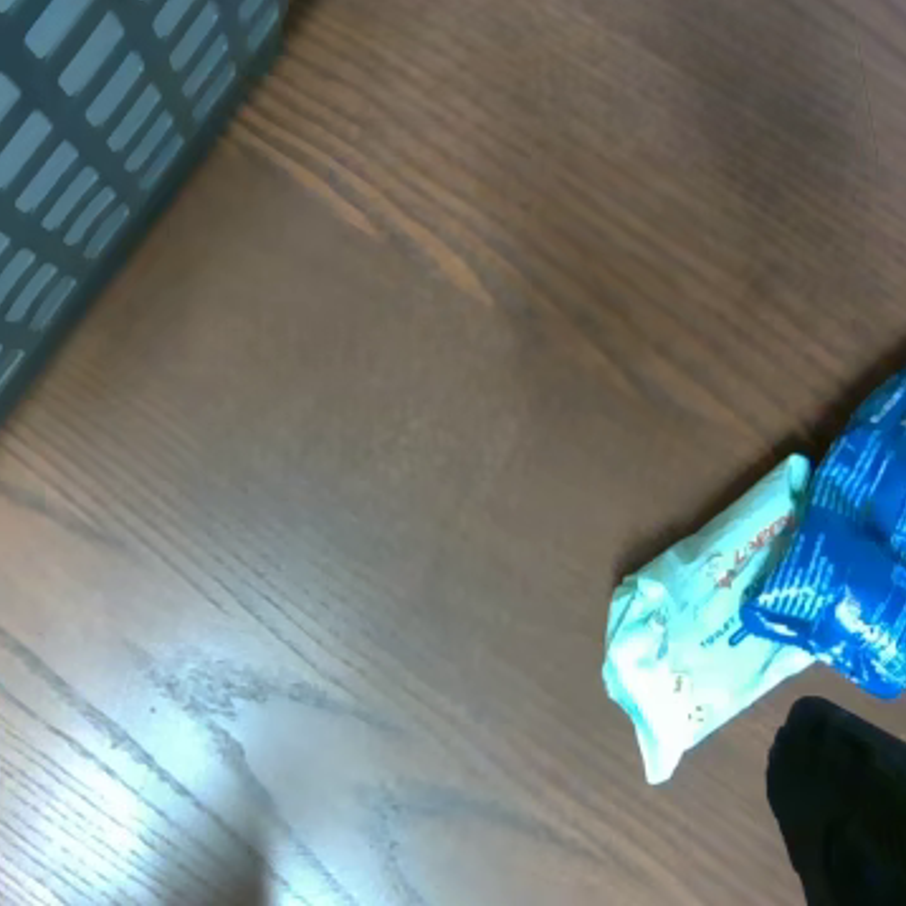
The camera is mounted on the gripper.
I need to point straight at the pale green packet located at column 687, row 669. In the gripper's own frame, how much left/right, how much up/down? Right 12.4 centimetres, then down 14.8 centimetres
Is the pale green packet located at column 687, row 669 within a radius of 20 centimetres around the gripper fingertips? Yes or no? No
